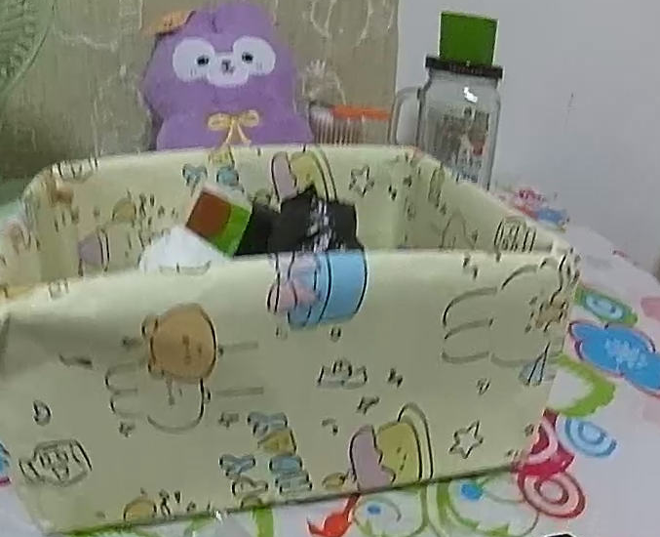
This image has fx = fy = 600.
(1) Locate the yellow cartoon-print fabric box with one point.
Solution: x=272, y=373
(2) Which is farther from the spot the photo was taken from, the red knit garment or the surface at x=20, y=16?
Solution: I don't see the red knit garment anywhere in the frame.
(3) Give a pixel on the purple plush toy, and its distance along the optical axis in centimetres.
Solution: x=228, y=85, 51.1 cm
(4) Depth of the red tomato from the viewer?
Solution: The camera can't see the red tomato from here.
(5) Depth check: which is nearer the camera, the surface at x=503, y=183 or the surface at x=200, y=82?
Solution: the surface at x=200, y=82
